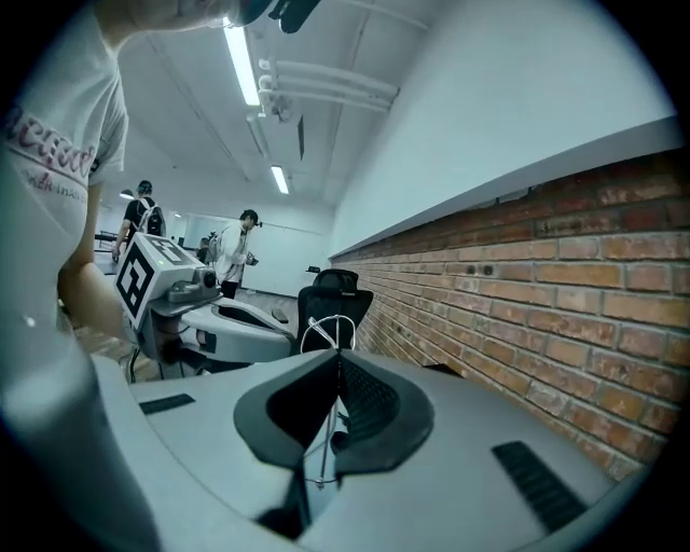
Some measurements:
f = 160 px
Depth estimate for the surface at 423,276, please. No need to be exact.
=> 0.8 meters
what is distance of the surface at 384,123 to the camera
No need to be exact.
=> 1.3 meters
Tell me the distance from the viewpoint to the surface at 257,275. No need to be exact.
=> 4.5 meters
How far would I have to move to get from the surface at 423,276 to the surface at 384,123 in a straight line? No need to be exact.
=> 1.7 meters
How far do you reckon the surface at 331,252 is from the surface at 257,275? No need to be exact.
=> 2.4 meters
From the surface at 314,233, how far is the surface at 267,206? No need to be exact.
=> 1.6 meters
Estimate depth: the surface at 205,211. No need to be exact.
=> 3.9 meters
